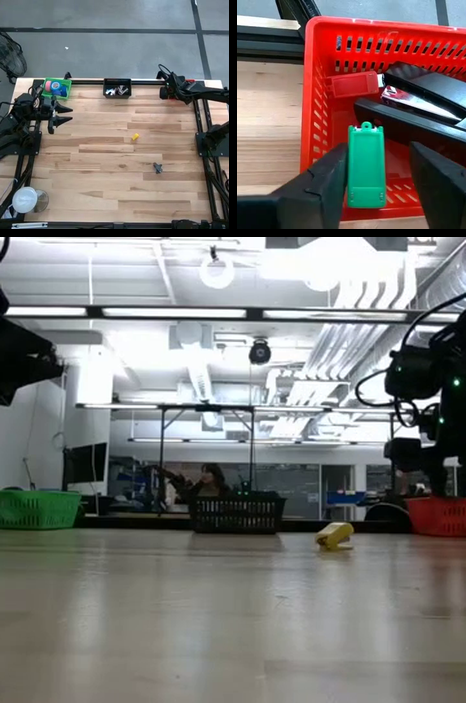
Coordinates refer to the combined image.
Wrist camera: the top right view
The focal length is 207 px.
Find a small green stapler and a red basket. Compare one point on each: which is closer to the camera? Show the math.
Small green stapler: at (366, 163), depth ≈ 9.5 cm
Red basket: at (321, 95), depth ≈ 13.2 cm
Compare the depths: 9.5 < 13.2
Answer: small green stapler
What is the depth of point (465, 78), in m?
0.175
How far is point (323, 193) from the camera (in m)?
0.062
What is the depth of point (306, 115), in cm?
10.8
